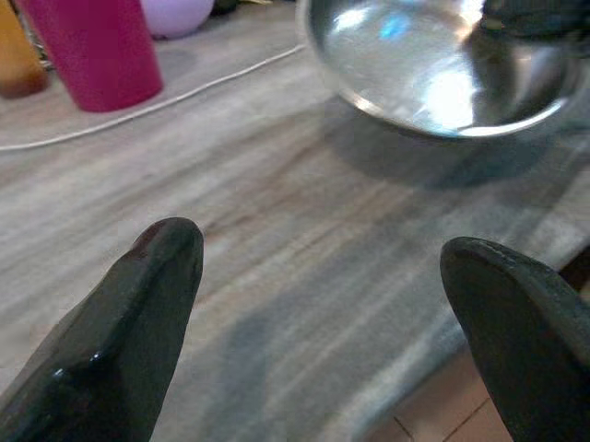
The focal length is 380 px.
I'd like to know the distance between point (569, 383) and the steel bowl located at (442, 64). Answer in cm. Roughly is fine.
around 20 centimetres
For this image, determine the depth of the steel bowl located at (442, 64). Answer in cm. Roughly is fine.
around 22 centimetres
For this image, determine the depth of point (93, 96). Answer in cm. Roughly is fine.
around 32 centimetres
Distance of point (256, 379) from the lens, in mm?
around 139 millimetres
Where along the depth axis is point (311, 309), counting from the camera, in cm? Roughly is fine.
around 16 centimetres
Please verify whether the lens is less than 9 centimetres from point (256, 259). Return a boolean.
false
